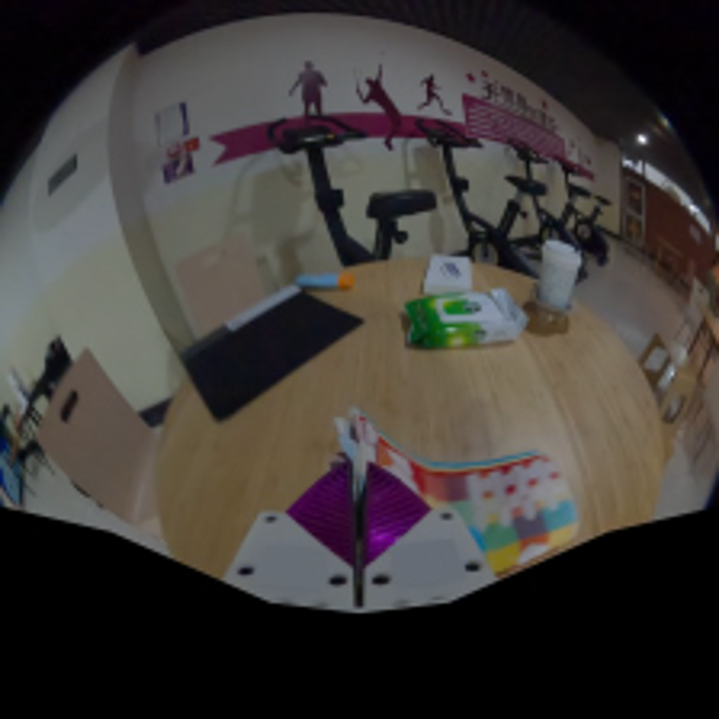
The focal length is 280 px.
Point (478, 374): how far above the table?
Roughly 0.0cm.

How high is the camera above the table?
Roughly 29.5cm.

